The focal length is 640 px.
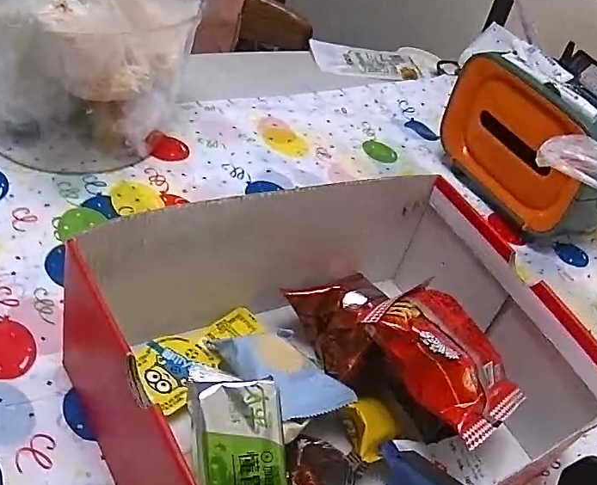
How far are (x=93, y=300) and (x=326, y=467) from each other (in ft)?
0.521

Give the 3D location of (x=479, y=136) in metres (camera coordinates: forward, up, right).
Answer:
(0.667, 0.115, 0.195)

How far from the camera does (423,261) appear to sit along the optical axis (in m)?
0.503

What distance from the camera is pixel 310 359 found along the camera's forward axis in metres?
0.436

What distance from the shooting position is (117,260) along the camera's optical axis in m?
0.359

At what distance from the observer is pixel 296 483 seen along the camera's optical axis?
1.133 feet

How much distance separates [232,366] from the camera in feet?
1.285

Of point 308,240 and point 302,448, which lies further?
point 308,240

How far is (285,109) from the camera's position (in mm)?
715

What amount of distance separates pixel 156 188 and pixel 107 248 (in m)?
0.207

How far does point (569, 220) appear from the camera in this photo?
60.2cm

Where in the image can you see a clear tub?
(78, 77)

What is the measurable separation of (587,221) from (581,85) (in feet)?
0.489

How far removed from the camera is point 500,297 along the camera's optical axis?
17.19 inches

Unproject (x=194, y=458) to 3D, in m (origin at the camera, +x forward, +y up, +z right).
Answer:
(0.360, -0.127, -0.059)

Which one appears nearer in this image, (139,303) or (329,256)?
(139,303)

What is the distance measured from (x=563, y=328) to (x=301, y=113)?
417 mm

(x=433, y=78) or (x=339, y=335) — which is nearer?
(x=339, y=335)
